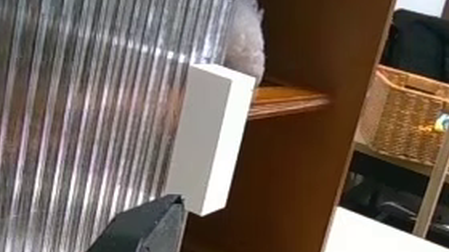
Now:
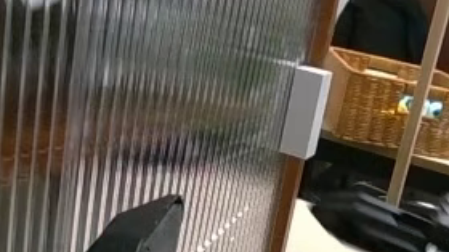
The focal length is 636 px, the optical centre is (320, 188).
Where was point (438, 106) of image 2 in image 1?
out of view
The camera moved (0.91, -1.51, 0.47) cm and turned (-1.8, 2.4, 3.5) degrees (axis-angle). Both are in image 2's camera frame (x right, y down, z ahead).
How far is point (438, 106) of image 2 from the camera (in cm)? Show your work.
Same point in image 1: out of view, so can't triangulate
Depth by eye: about 115.9 cm
